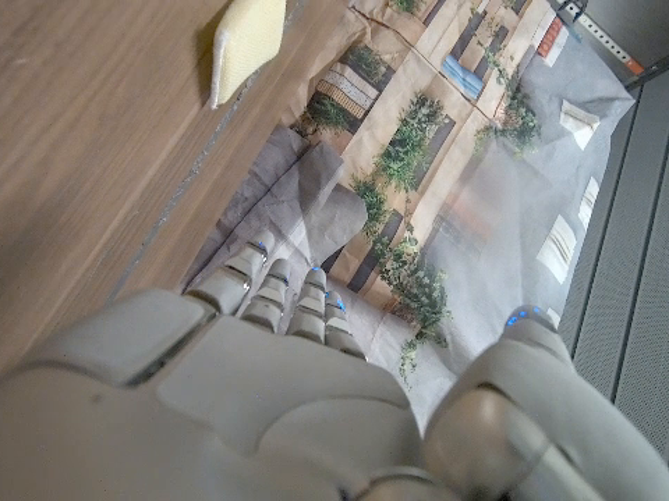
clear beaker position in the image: clear beaker not visible
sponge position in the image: (245, 42)
